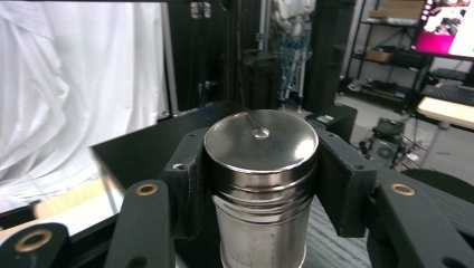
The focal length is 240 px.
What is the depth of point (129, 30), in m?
1.53
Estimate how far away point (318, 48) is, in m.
2.22
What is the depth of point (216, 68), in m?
2.14
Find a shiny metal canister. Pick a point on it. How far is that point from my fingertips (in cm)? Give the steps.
Where the fingertips would meet: pixel (256, 151), depth: about 11.2 cm
Shiny metal canister: pixel (259, 187), depth: about 7.4 cm
Forward = object depth - fingertip depth = 7.4 - 11.2 = -3.8 cm
Right of the fingertips: about -0.2 cm
Down from the fingertips: about 0.8 cm
Total distance = sqrt(forward^2 + right^2 + down^2) = sqrt((-3.8)^2 + (-0.2)^2 + 0.8^2) = 3.9 cm
